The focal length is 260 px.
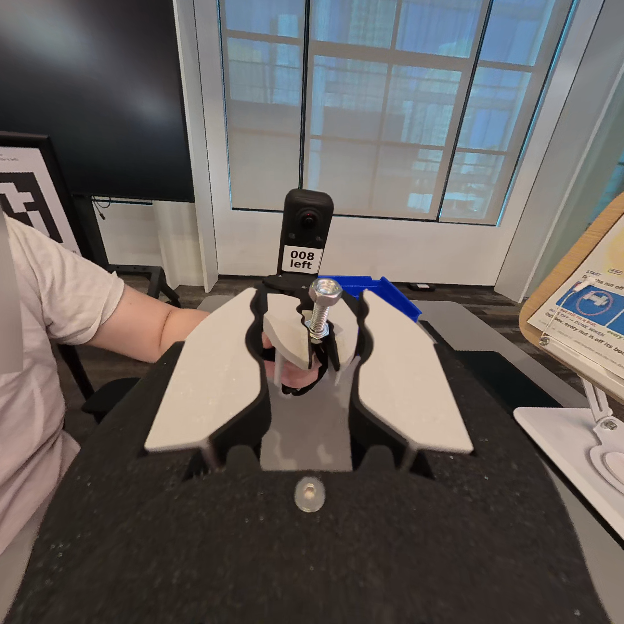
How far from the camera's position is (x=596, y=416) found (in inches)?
14.60

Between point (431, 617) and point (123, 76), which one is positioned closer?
point (431, 617)

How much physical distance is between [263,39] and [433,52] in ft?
4.926

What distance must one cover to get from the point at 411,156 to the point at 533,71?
1.253m

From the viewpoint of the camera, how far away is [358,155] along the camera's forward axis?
8.656ft

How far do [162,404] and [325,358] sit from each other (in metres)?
0.151

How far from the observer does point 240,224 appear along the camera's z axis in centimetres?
276.7

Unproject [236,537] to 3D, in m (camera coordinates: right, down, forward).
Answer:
(-0.012, 0.037, 0.043)

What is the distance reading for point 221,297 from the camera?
753 millimetres

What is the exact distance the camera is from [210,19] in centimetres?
210.2

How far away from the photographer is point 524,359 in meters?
0.549

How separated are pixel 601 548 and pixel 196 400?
1.378 ft

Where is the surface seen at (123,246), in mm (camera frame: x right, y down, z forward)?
(-1983, -693, 2756)

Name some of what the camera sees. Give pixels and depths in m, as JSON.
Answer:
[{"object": "instruction sheet", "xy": [580, 320], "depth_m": 0.319}, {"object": "nut", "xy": [319, 334], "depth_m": 0.169}]

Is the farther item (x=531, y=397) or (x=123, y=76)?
(x=123, y=76)

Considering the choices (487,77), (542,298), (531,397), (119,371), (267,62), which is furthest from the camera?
(487,77)

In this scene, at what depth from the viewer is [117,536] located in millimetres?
43

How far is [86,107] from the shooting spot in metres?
1.246
